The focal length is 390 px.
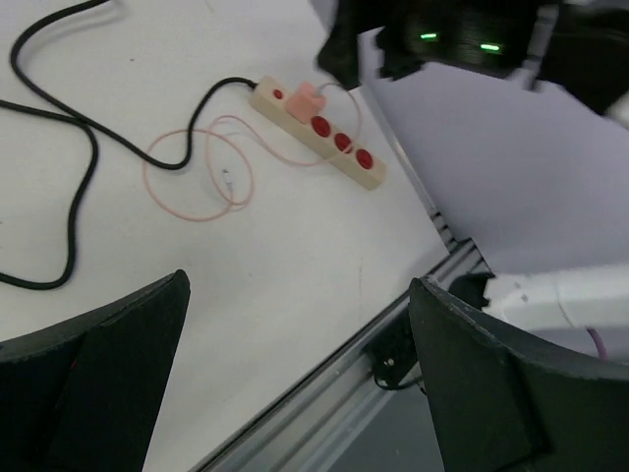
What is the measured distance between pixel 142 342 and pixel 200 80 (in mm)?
494

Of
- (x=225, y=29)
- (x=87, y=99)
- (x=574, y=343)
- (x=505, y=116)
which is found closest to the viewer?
(x=87, y=99)

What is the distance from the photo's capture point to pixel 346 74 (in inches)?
14.72

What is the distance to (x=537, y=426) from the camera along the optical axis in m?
0.065

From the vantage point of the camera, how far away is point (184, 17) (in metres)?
0.544

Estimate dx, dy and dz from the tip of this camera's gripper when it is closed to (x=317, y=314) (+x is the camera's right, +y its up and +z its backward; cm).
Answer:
(1.2, -8.1, -35.5)

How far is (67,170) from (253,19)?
1.342 ft

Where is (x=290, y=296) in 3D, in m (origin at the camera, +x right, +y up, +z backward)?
(-0.029, -0.073, -0.490)

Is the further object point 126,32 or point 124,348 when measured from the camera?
point 126,32

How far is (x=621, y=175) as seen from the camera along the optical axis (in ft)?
1.903

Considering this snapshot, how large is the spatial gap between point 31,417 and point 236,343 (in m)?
0.372

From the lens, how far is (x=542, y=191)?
2.172ft

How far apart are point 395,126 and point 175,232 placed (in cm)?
54.5

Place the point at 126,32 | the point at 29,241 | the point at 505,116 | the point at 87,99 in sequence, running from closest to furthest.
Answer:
1. the point at 29,241
2. the point at 87,99
3. the point at 126,32
4. the point at 505,116

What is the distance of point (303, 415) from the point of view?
0.442m

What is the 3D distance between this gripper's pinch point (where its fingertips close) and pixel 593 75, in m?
0.260

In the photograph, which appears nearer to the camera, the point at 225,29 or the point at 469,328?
the point at 469,328

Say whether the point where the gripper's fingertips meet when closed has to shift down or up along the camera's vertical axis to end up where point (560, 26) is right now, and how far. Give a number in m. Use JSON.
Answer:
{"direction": "up", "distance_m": 0.161}

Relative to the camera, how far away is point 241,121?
0.539m

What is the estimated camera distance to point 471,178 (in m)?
0.737

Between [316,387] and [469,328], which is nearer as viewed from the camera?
[469,328]

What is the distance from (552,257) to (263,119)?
562 millimetres

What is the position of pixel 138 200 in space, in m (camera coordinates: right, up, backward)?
(-0.191, 0.042, -0.417)

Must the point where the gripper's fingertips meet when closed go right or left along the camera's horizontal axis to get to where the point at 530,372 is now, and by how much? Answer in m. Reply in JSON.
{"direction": "right", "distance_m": 0.044}

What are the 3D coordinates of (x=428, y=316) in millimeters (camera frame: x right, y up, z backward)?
(38, -25, -126)

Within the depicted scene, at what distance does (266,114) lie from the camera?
56.6cm

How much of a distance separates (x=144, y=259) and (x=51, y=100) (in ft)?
0.613
